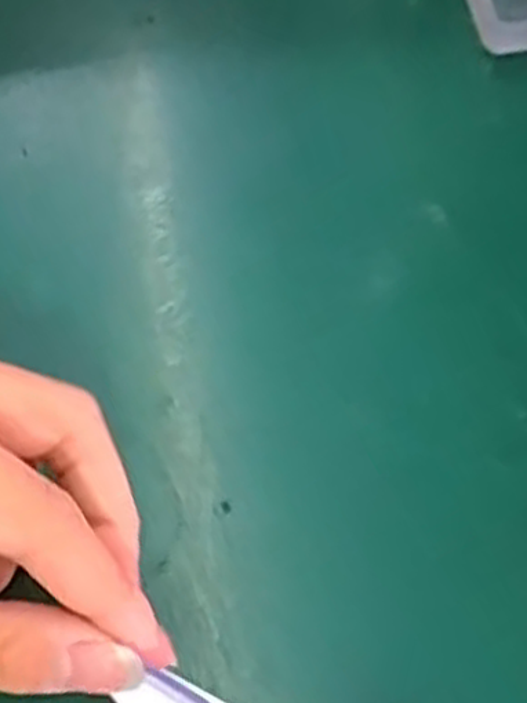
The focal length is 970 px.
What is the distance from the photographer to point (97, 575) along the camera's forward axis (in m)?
0.197

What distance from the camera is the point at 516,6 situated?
323 millimetres

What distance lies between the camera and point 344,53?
0.319 meters

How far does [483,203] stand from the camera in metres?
0.302

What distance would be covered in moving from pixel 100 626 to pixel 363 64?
7.88 inches

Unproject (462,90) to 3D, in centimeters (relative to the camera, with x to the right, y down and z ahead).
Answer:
(6.1, -7.9, 31.9)

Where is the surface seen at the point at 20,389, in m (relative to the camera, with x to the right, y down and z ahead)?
(-0.055, 0.009, 0.213)

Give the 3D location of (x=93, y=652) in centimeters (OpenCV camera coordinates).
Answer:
(-3.6, 6.4, 19.8)

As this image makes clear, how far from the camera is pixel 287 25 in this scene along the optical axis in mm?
320

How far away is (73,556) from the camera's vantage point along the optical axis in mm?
194

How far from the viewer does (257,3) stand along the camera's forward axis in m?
0.322

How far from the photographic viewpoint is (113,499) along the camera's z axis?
222 millimetres

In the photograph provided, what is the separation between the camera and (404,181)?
0.996 ft
